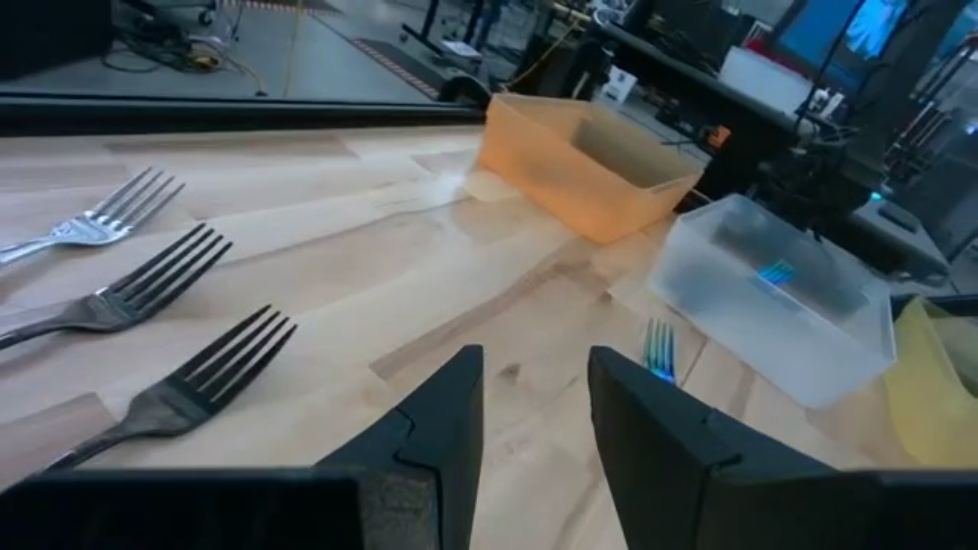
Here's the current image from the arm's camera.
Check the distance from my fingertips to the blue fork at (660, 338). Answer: 11.6 inches
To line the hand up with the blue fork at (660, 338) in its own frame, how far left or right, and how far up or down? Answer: 4.6 inches right; 4.6 inches down
